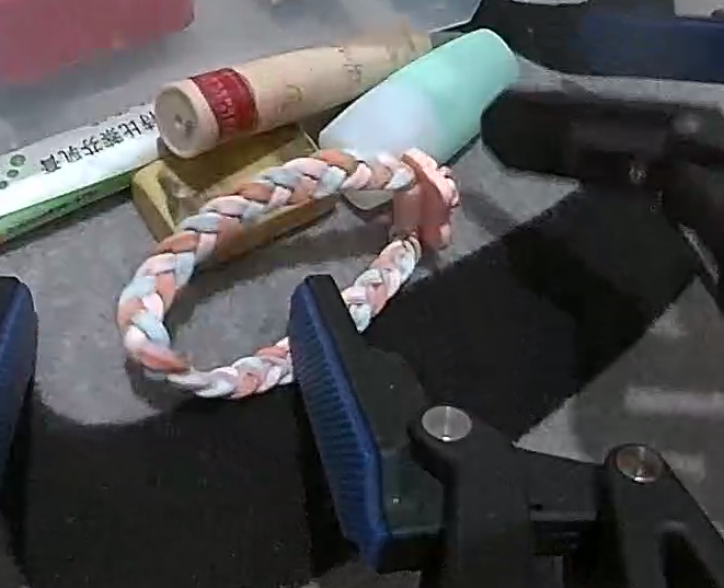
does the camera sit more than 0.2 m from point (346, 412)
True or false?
false
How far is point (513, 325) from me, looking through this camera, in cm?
Roughly 15.1 cm from the viewpoint.
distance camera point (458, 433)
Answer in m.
Maybe 0.085 m.
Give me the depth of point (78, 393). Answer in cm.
That's 11.6 cm.
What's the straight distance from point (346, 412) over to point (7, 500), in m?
I get 0.062 m.
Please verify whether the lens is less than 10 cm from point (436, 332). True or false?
false
